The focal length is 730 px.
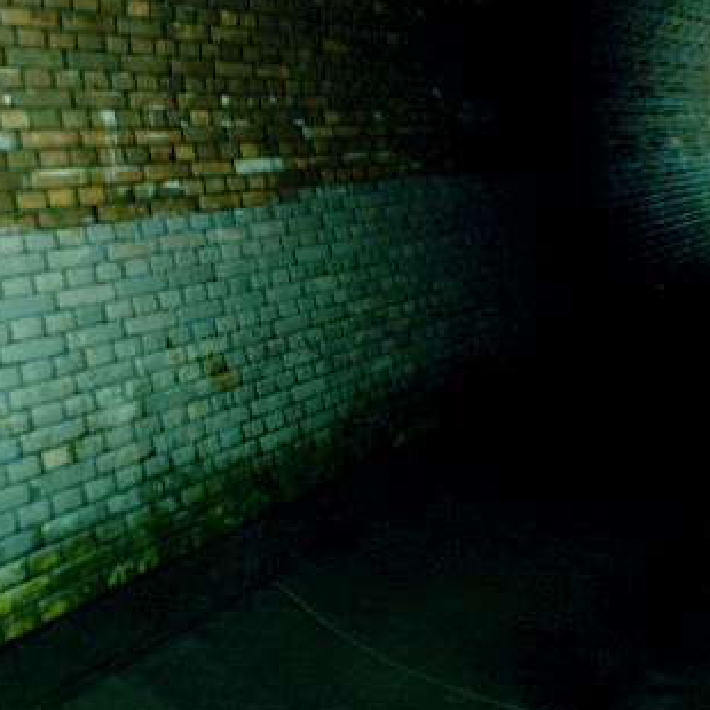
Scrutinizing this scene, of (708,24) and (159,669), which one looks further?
(708,24)

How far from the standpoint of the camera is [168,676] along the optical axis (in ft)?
9.41

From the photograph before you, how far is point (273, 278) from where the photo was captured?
13.3 feet

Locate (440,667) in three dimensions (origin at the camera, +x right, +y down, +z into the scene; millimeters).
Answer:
(280, 1188, 3100)

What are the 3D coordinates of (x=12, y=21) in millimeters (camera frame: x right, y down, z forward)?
(-1522, -1483, 2896)

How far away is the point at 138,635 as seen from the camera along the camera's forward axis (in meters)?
3.02

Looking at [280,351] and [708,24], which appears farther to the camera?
[708,24]

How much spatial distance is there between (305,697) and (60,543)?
1.11 metres

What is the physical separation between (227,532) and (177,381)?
2.48ft

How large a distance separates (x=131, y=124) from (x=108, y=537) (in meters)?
1.95

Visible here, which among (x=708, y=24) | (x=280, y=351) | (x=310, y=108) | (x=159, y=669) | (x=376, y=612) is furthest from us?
(x=708, y=24)

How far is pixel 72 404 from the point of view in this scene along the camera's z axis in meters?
3.02

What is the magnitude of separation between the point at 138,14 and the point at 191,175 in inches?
33.5

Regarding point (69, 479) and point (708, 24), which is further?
point (708, 24)

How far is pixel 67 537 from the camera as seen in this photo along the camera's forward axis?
2936mm

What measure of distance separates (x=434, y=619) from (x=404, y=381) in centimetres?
168

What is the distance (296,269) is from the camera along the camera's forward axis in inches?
166

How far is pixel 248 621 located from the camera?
127 inches

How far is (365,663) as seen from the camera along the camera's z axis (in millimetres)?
3129

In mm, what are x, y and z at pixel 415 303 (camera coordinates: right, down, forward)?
(342, -364, 5027)

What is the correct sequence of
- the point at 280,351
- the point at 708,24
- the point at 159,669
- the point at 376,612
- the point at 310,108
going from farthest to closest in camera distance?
the point at 708,24
the point at 310,108
the point at 280,351
the point at 376,612
the point at 159,669

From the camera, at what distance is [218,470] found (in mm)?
3585

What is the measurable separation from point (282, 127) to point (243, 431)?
1.82m
